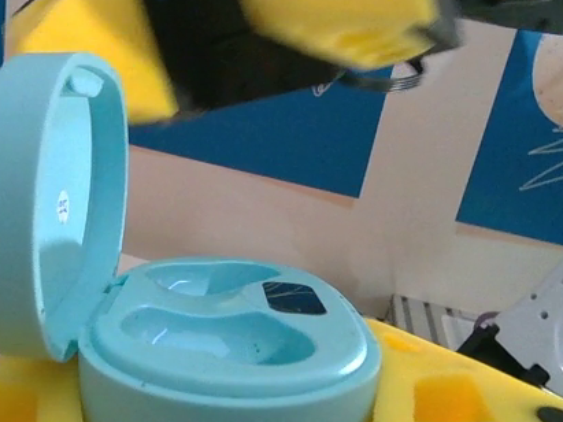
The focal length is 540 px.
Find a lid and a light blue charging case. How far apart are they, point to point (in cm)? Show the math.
Lid: at (21, 155), depth: about 5.5 cm
Light blue charging case: at (230, 370), depth: about 5.6 cm
Gap in the image plane: about 3.1 cm
Depth gap = 5.6 - 5.5 = 0.1 cm
Total distance = sqrt(gap in the image plane^2 + depth gap^2) = sqrt(3.1^2 + 0.1^2) = 3.1 cm
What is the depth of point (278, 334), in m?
0.07
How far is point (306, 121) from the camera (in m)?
0.70
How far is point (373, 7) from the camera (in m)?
0.10
